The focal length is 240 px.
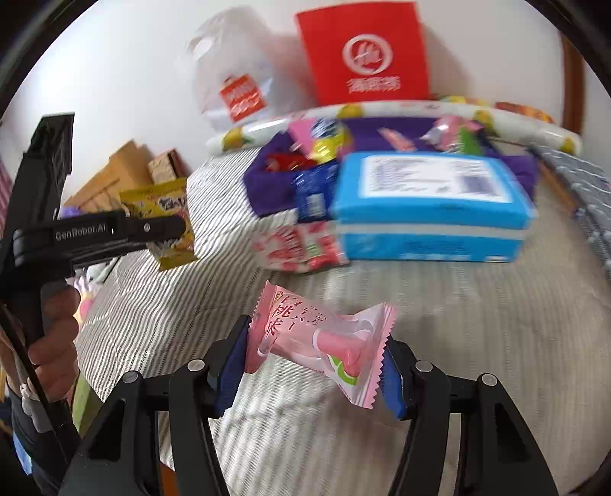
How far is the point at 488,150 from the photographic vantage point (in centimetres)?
21.6

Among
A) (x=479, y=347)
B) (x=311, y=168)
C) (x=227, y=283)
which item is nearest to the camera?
(x=479, y=347)

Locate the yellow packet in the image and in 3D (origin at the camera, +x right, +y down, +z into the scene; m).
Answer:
(168, 202), at (-0.112, -0.045, 0.158)

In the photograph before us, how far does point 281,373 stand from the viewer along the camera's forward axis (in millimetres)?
128

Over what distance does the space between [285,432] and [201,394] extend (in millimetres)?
68

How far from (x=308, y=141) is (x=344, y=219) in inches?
5.18

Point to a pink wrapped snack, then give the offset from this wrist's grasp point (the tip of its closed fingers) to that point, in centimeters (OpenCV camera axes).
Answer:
(306, 336), offset (-0.3, -0.5, -3.5)

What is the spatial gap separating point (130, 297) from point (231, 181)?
235mm

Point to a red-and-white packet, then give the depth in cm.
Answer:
(302, 248), 18.1 cm

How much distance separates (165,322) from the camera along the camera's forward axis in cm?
17.3

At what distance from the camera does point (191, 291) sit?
0.630 feet

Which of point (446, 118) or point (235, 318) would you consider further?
point (446, 118)

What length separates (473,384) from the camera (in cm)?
6.3

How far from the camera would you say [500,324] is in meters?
0.11

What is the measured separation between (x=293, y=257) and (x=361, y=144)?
246mm

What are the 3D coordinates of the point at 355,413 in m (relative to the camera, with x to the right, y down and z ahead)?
(0.024, 0.081, 0.103)

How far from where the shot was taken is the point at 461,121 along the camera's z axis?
9.37 inches

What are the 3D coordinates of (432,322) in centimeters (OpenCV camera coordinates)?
(7.5, 3.9, 12.8)

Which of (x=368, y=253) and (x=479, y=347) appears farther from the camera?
(x=368, y=253)

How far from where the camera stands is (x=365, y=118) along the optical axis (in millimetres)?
341

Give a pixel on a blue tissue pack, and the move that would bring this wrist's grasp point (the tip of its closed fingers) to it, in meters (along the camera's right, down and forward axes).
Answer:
(428, 206), offset (0.072, -0.069, 0.001)
